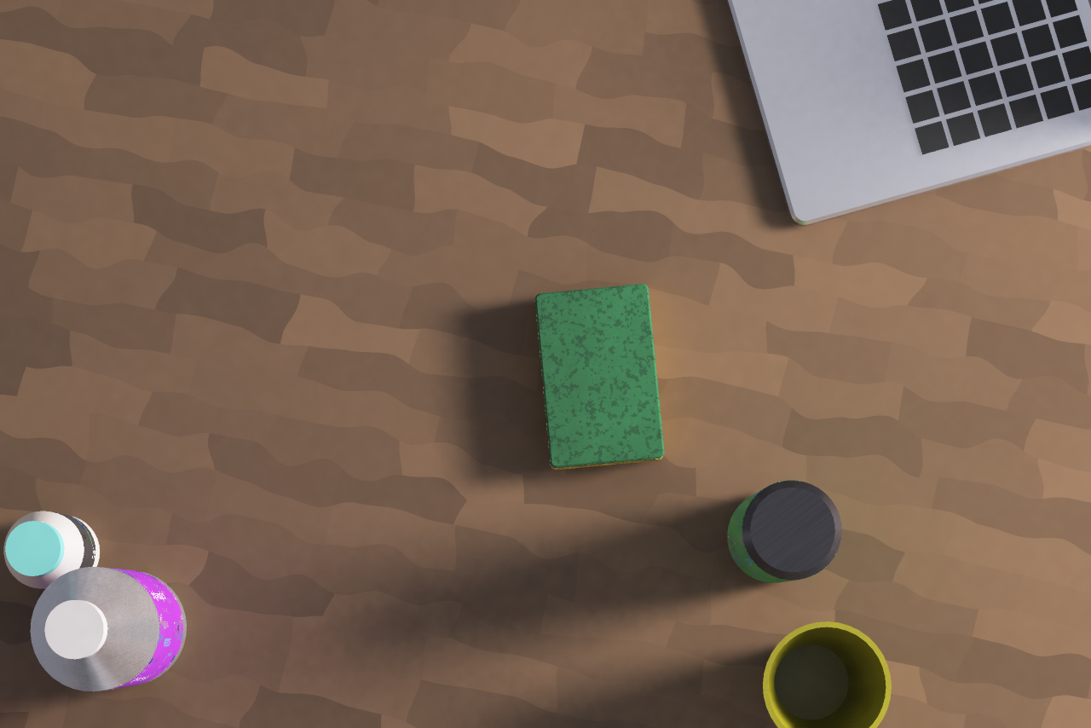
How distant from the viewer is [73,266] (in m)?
1.653

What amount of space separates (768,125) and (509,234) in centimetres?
16.3

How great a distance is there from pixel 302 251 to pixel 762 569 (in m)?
0.343

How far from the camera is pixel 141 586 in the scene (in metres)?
1.518

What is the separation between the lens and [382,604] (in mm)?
1636

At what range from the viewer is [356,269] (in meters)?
1.653

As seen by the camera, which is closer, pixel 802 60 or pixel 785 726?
pixel 785 726

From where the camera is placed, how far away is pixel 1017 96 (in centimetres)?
165.0

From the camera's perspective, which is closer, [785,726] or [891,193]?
[785,726]

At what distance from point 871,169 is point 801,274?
0.240 ft

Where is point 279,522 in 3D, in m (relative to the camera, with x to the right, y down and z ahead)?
(-0.154, 0.091, 1.640)

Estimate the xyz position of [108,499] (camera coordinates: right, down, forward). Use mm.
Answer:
(-253, 78, 1641)

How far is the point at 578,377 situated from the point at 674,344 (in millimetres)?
66

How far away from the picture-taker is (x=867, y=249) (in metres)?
1.654

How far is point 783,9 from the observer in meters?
1.654

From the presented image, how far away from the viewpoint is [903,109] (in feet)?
5.410
